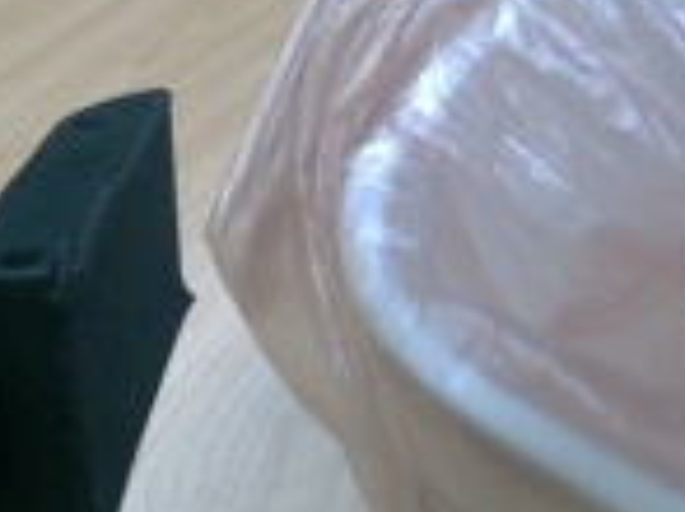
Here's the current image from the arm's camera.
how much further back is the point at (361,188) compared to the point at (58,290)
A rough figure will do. 64 mm.
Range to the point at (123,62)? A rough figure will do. 400 mm.
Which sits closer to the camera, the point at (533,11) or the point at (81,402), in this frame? The point at (81,402).
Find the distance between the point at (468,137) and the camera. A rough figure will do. 151 mm.
